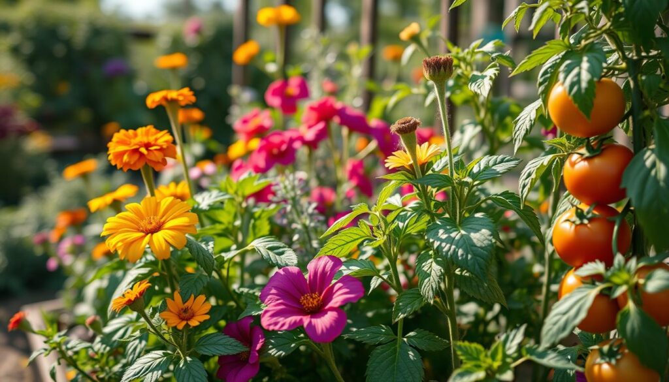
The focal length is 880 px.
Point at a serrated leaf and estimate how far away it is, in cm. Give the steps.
Position in the image: (464, 241)
Opposite edges: (428, 226), (492, 253)
Apparent size = √((492 - 428)² + (253 - 226)²) = 69 px
True size ≈ 5.6 cm
Depth = focal length · true size / apparent size = 880 · 5.6 / 69 = 71.4 cm
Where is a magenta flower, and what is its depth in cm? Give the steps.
Position in the image: (310, 299)
Opposite edges: (260, 315), (363, 287)
Apparent size = √((363 - 260)² + (315 - 287)²) = 107 px
True size ≈ 9.6 cm
Depth = focal length · true size / apparent size = 880 · 9.6 / 107 = 79.0 cm
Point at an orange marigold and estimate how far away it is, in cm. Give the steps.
Position in the image: (141, 148)
Opposite edges: (108, 151), (175, 145)
Apparent size = √((175 - 108)² + (151 - 145)²) = 67 px
True size ≈ 6.8 cm
Depth = focal length · true size / apparent size = 880 · 6.8 / 67 = 89.3 cm
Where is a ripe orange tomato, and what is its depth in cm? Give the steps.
Position in the image: (598, 114)
Opposite edges: (549, 113), (624, 106)
Apparent size = √((624 - 549)² + (113 - 106)²) = 75 px
True size ≈ 5.9 cm
Depth = focal length · true size / apparent size = 880 · 5.9 / 75 = 69.2 cm
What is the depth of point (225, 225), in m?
0.98
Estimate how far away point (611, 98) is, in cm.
68.4
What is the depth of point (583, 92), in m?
0.66
